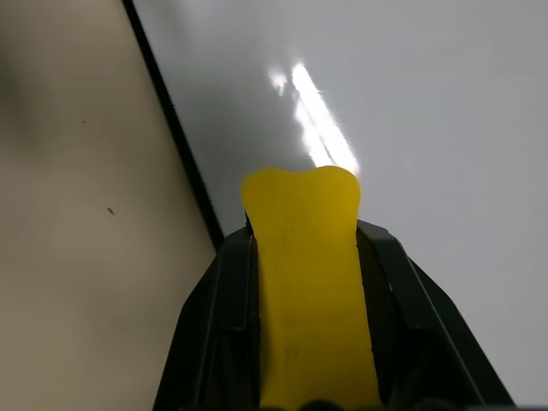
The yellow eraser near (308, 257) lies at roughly 8.5 centimeters from the camera.
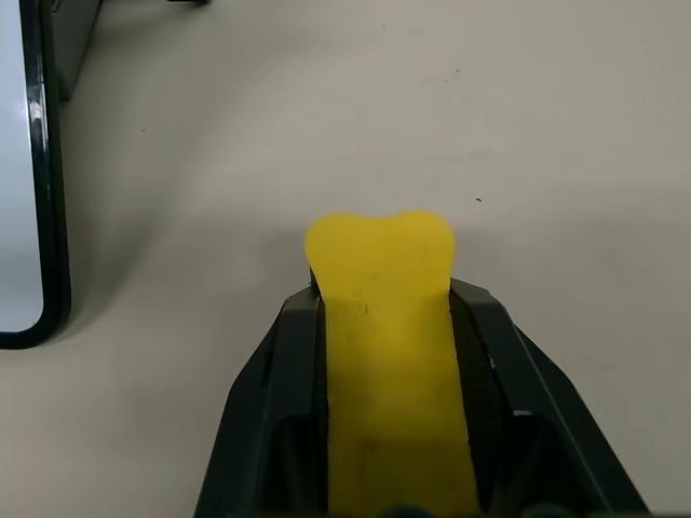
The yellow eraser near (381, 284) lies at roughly 9.2 centimeters from the camera.
